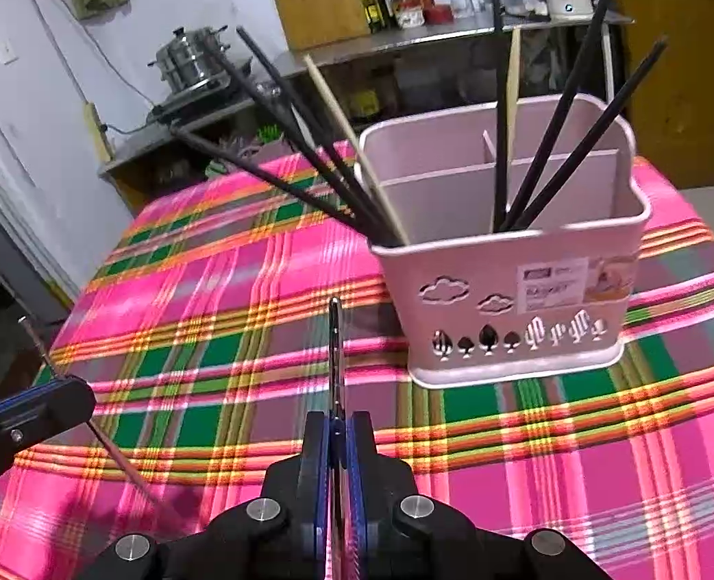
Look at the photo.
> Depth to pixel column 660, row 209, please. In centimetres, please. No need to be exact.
32
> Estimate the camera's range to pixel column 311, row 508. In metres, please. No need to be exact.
0.08
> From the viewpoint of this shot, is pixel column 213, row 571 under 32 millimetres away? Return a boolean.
false
